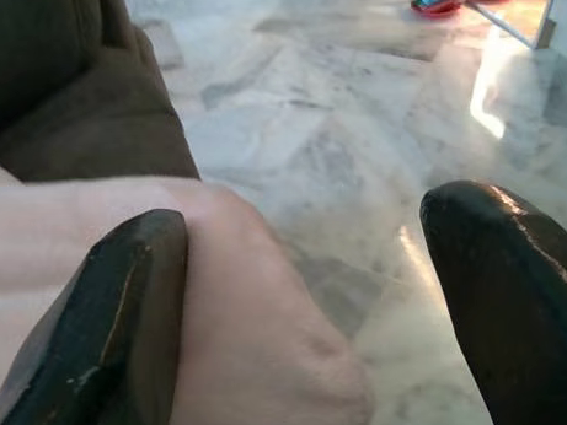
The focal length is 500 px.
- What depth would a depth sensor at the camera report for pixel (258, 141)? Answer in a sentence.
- The camera sees pixel (258, 141) at a depth of 50.4 in.
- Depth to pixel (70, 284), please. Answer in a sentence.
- Along the camera's viewing axis, pixel (70, 284) is 2.7 in out.
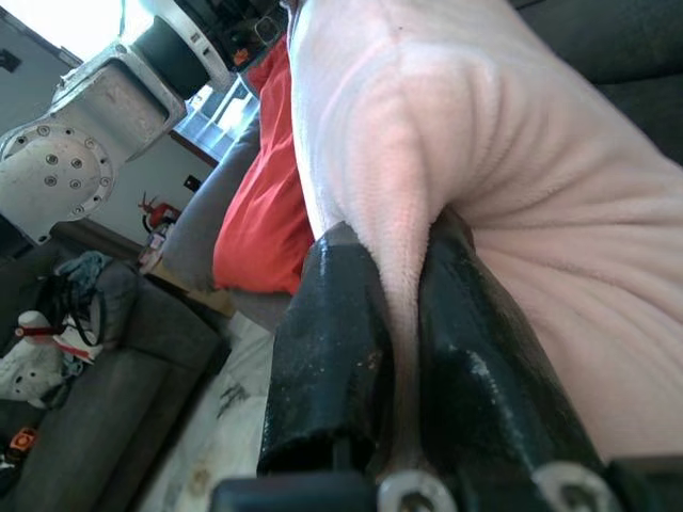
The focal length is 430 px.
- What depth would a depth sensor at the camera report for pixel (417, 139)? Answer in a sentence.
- The camera sees pixel (417, 139) at a depth of 3.0 in.
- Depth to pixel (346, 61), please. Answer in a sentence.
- Along the camera's viewing axis, pixel (346, 61) is 4.6 in out.
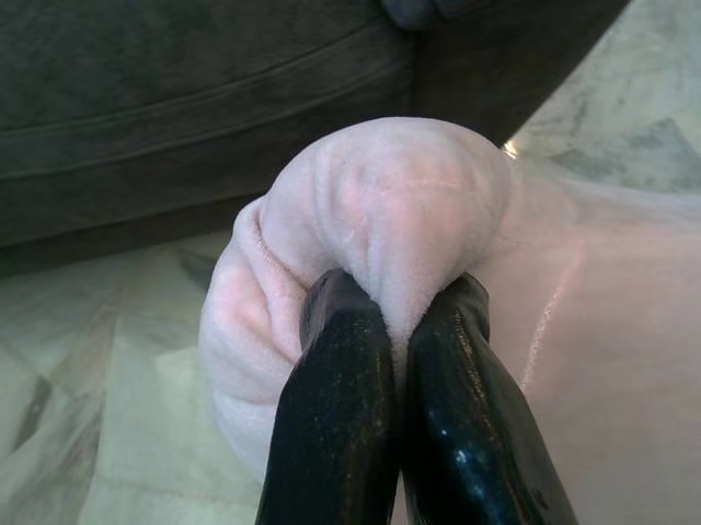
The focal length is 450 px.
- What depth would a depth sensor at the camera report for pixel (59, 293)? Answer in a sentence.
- The camera sees pixel (59, 293) at a depth of 30.0 in.
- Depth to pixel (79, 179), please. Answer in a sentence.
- Along the camera's viewing axis, pixel (79, 179) is 15.9 in out.
